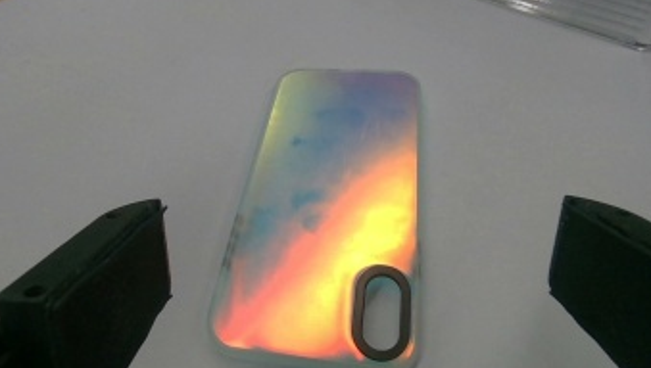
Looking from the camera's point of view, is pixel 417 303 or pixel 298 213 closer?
pixel 417 303

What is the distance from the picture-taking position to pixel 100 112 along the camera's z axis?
0.22 meters

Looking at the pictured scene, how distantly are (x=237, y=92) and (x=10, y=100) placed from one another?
0.429ft

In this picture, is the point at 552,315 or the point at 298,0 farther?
the point at 298,0

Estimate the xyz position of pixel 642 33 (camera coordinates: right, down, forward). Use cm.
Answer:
(17.8, -8.5, 23.8)

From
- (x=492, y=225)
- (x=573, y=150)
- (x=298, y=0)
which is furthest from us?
(x=298, y=0)

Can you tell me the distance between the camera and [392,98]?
215 mm

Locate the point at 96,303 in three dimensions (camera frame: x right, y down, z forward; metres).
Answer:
(-0.035, 0.018, 0.062)

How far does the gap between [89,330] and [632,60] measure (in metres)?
0.28

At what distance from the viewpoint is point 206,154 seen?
20.3 centimetres

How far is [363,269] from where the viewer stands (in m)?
0.16

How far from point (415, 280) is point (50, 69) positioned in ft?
0.80

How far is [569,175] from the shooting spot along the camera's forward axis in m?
0.19

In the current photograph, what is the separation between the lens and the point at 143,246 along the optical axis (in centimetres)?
7.3

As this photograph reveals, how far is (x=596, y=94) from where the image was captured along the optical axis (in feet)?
0.70

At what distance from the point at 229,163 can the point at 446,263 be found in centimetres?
10.8

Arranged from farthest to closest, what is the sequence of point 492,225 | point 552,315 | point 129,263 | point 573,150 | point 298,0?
point 298,0, point 573,150, point 492,225, point 552,315, point 129,263

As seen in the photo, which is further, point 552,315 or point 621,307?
point 552,315

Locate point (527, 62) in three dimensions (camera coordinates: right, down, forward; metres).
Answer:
(0.111, -0.067, 0.231)

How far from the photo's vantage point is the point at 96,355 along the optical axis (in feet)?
0.20

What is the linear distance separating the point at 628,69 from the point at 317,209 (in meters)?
0.18

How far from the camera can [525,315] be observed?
15.2 cm

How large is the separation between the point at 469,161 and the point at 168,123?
5.97 inches
